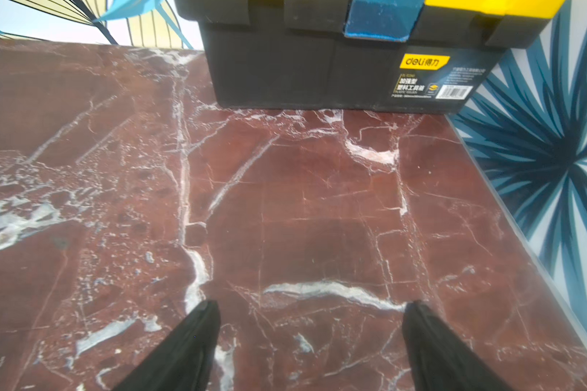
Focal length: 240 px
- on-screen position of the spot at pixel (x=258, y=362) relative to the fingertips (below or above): below
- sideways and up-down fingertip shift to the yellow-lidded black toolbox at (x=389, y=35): 0.074 metres right, then 0.094 metres up
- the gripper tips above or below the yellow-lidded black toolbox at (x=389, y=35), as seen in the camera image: below
